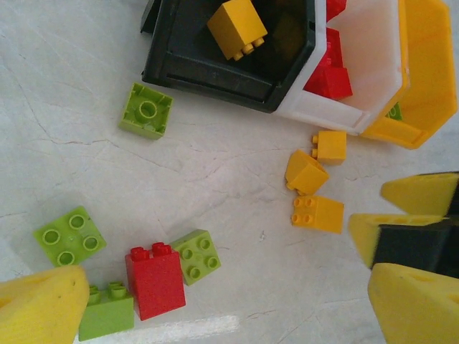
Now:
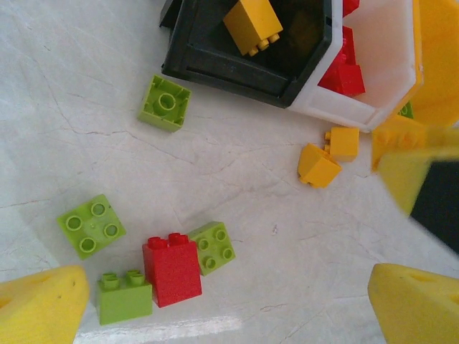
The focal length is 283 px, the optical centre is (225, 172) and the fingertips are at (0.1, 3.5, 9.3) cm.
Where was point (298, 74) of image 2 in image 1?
[282, 80]
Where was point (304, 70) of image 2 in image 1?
[288, 75]
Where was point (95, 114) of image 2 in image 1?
[74, 123]
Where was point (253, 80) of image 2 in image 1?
[237, 86]
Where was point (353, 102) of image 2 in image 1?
[340, 105]
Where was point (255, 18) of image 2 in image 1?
[239, 23]
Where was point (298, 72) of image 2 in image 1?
[282, 77]
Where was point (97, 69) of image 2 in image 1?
[76, 76]
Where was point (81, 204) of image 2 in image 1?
[60, 217]
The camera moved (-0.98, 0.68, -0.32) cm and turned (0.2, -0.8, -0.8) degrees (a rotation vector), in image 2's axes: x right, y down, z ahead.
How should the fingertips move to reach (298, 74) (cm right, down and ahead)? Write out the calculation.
Match in image 1: (282, 80)
Lens distortion: small
Corrected for the turn = (282, 80) rotated by (-0.2, 0.8, 0.8) degrees = (287, 82)
Parallax in x = 287 - 298 = -11 px
Pixels from centre = 287 - 225 = 62 px
Depth = (focal length × move right - pixels from centre × move ahead) / parallax = (283 × (-0.98) - 62 × (-0.32)) / (-11) = (-277.34 - (-19.84)) / (-11) = -257.5 / (-11) = 23.4 cm
Right of the camera = (x - centre x) × depth / focal length = (298 - 225) × 23.4 / 283 = 6.0 cm
Down from the camera = (y - centre y) × depth / focal length = (74 - 172) × 23.4 / 283 = -8.1 cm
From the fingertips = (right, down, depth) - fingertips = (6.0, -8.1, 23.4) - (0.1, 3.5, 9.3) = (5.9, -11.6, 14.1) cm
Would the fingertips close on that exact spot? no
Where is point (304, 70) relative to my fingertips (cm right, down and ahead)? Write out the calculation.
Match in image 1: (288, 75)
Lens distortion: small
Corrected for the turn = (288, 75) rotated by (-0.2, 0.8, 0.8) degrees = (293, 77)
Parallax in x = 293 - 304 = -11 px
Pixels from centre = 293 - 225 = 68 px
Depth = (focal length × move right - pixels from centre × move ahead) / parallax = (283 × (-0.98) - 68 × (-0.32)) / (-11) = (-277.34 - (-21.76)) / (-11) = -255.58 / (-11) = 23.2 cm
Right of the camera = (x - centre x) × depth / focal length = (304 - 225) × 23.2 / 283 = 6.5 cm
Down from the camera = (y - centre y) × depth / focal length = (70 - 172) × 23.2 / 283 = -8.4 cm
From the fingertips = (right, down, depth) - fingertips = (6.5, -8.4, 23.2) - (0.1, 3.5, 9.3) = (6.4, -11.9, 13.9) cm
Would the fingertips close on that exact spot? no
